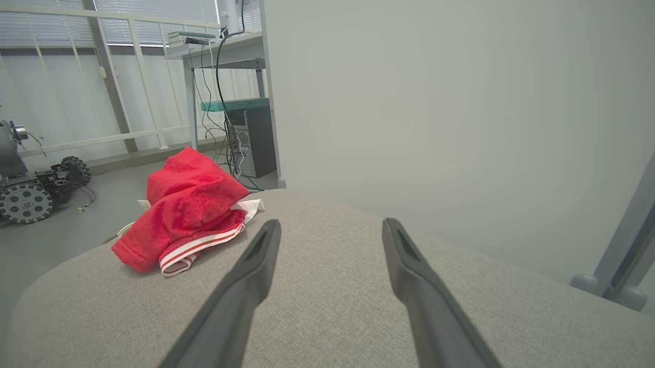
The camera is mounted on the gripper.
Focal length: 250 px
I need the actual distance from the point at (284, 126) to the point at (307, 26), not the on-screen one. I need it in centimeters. Roughly 33.1 centimeters
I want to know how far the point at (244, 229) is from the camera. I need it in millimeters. Roughly 394 millimeters
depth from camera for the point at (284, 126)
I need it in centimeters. Roughly 92.4 centimeters
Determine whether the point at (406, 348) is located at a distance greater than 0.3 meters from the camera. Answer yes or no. No
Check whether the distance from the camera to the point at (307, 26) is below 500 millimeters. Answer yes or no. No
